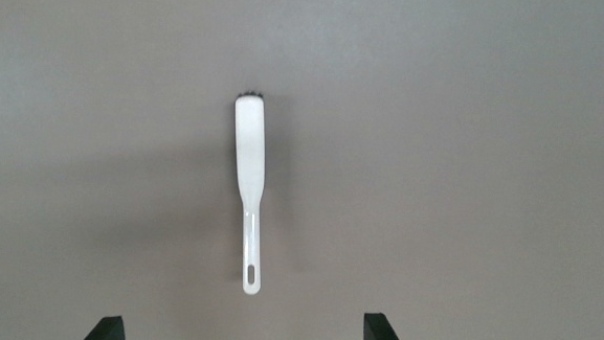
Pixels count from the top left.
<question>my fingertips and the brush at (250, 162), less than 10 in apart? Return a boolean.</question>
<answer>false</answer>
